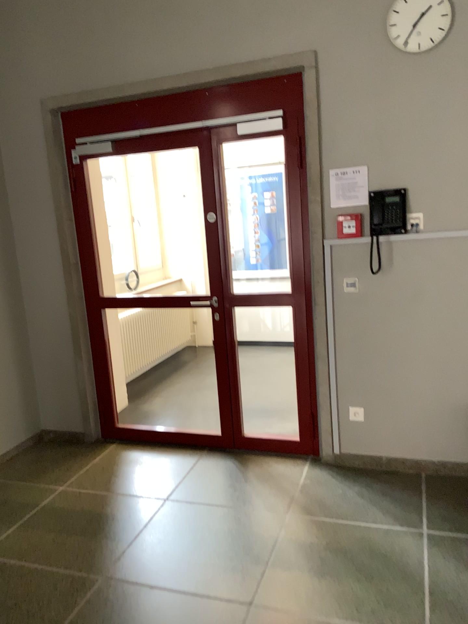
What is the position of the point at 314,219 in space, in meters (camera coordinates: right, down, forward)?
(0.48, -0.51, 3.06)

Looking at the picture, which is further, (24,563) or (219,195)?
(219,195)

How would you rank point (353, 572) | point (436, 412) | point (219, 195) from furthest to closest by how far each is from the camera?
point (219, 195), point (436, 412), point (353, 572)

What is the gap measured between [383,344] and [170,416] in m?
1.91

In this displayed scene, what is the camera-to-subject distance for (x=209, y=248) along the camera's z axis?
338 centimetres

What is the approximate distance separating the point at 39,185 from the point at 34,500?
6.94 ft

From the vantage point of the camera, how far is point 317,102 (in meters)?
2.96

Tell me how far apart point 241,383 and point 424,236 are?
97.0 inches

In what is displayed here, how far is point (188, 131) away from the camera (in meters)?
3.30

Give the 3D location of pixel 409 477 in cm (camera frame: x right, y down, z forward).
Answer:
(104, 102, 305)

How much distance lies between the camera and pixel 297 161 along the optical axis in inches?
119

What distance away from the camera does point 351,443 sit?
3.29m

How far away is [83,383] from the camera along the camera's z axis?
3.90 meters

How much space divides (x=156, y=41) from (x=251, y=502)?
2829 millimetres

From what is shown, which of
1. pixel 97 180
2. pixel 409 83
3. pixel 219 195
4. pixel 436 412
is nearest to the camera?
pixel 409 83

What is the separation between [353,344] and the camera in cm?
317

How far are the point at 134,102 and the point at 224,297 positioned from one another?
1.40 meters

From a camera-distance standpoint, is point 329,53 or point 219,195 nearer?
point 329,53

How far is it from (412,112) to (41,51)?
8.07 feet

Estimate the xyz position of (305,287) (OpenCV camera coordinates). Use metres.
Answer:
(0.44, -0.11, 3.17)

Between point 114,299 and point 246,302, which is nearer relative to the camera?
point 246,302

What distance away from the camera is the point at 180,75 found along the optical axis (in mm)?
3188

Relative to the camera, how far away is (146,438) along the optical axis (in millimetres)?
3793
